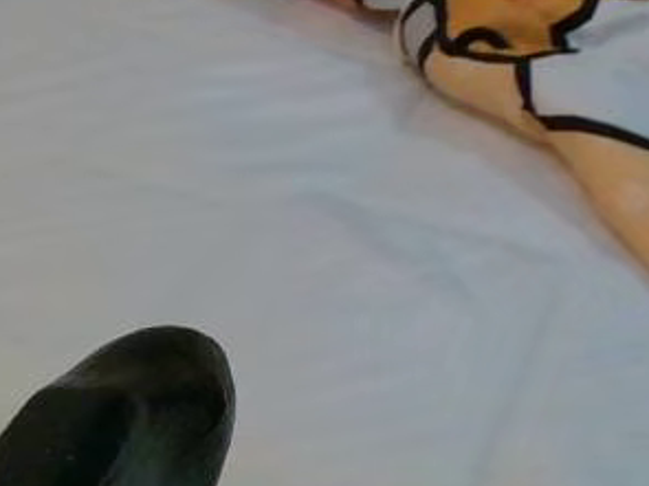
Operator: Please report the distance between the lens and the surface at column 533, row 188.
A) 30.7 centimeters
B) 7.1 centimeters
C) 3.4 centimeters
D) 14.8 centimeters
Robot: A
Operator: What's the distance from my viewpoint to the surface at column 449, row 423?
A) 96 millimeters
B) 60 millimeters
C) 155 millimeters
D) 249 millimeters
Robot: D
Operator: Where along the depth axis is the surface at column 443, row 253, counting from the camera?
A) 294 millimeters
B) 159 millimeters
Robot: A
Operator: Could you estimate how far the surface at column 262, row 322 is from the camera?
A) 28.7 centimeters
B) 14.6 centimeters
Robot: A
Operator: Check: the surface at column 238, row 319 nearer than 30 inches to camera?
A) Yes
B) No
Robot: A
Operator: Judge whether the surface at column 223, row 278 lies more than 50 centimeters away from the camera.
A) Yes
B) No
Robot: B
